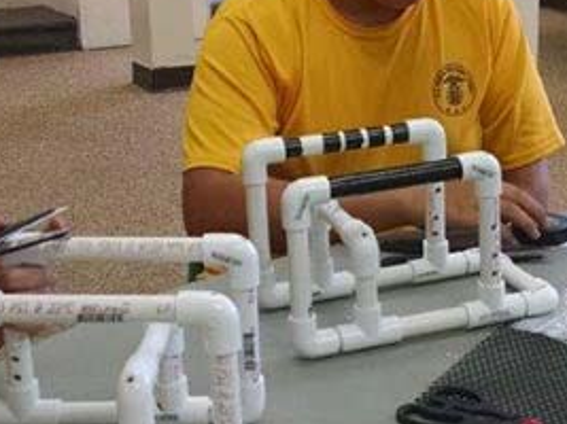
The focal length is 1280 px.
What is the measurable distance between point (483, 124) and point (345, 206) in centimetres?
45

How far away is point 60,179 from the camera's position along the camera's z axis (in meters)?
4.43

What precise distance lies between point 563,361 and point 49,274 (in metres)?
0.53

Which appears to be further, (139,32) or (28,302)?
(139,32)

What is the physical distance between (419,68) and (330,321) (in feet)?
1.94

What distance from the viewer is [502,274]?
4.77 ft

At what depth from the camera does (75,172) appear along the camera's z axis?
177 inches

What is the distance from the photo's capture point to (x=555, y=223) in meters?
1.65

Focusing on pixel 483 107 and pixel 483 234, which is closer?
pixel 483 234

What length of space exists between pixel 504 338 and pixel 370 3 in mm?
693

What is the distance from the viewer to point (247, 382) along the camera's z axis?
119cm

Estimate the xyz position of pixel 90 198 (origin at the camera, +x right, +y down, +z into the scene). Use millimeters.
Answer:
(-620, -45, 4205)

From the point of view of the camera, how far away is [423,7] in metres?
1.92

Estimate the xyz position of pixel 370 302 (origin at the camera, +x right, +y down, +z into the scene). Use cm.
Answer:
(9, 10, 136)

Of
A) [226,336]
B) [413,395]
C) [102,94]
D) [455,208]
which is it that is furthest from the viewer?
[102,94]

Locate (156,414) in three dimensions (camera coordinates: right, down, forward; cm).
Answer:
(-12, 19, 119)

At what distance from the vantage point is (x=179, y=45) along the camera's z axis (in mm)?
5538

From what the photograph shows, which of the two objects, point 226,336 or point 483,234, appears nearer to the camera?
point 226,336

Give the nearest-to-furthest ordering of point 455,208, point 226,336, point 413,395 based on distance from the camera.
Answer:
point 226,336, point 413,395, point 455,208

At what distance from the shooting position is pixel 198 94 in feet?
5.93

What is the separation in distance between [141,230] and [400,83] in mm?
2073

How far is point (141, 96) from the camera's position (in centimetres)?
549

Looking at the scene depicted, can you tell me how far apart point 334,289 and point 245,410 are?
33 cm
